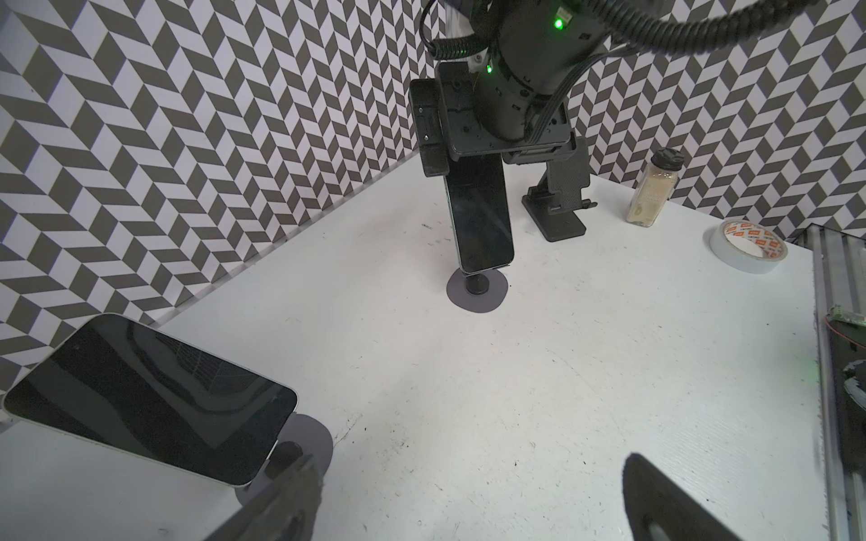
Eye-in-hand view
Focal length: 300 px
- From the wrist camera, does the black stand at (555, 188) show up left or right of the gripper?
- right
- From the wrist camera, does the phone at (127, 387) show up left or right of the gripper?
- left
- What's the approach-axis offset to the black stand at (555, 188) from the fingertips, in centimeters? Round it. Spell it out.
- forty centimetres
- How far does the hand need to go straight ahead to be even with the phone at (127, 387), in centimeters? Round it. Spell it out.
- ten centimetres
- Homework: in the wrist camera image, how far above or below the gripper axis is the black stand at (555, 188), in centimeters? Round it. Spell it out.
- two centimetres up
